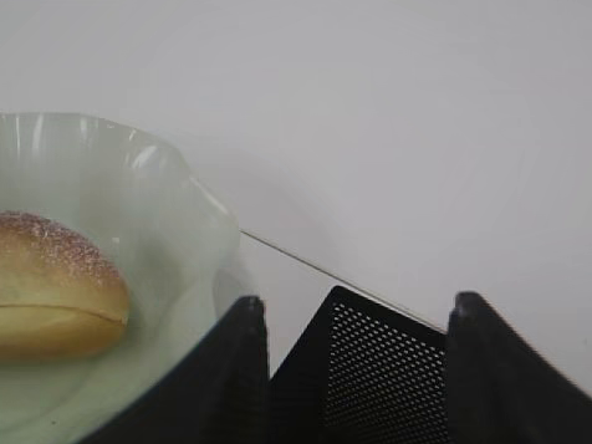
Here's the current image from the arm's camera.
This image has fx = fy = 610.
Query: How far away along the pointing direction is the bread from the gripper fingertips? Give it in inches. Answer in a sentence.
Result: I'd say 4.4 inches.
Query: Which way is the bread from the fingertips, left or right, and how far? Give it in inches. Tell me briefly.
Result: 4.9 inches left, roughly.
